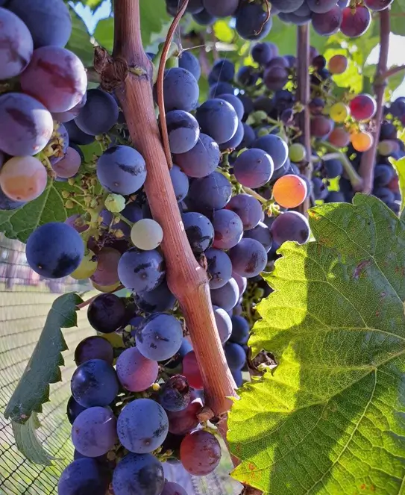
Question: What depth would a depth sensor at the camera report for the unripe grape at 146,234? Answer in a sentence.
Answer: The unripe grape at 146,234 appears at a camera distance of 0.192 m.

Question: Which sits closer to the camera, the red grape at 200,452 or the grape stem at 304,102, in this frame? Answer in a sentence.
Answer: Weighing the red grape at 200,452 against the grape stem at 304,102 for camera distance, the nearer is the red grape.

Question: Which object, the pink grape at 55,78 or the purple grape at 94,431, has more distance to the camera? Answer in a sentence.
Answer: Of the pink grape at 55,78 and the purple grape at 94,431, the one sitting further away is the purple grape.

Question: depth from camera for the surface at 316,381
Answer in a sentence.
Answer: The camera depth at the surface at 316,381 is 0.197 m.

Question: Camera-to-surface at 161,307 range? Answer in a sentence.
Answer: The camera depth at the surface at 161,307 is 0.206 m.

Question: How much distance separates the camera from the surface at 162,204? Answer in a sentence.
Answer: Measured from the camera, the surface at 162,204 is 0.195 m away.

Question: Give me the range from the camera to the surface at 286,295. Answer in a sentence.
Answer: From the look of it, the surface at 286,295 is 0.205 m from the camera.

